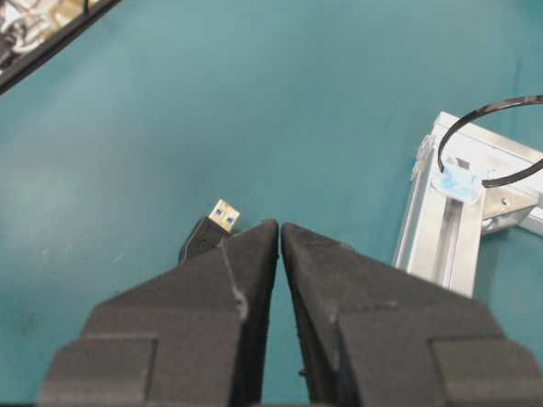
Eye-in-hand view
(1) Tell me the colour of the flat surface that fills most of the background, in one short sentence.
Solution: The surface is teal.
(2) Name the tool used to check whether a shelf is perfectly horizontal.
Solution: A spirit level.
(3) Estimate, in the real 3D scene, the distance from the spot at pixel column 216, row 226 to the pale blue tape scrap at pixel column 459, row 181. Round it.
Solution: 11 centimetres
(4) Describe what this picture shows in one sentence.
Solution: Two dark gripper fingers reach over a teal surface, with a small black object with a pale end near the left finger and a silver metal fixture with a black cable on the right.
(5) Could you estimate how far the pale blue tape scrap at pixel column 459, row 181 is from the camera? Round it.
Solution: 28 centimetres
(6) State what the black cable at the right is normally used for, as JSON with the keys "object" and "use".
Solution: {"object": "black cable", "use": "carrying electrical power or signals"}
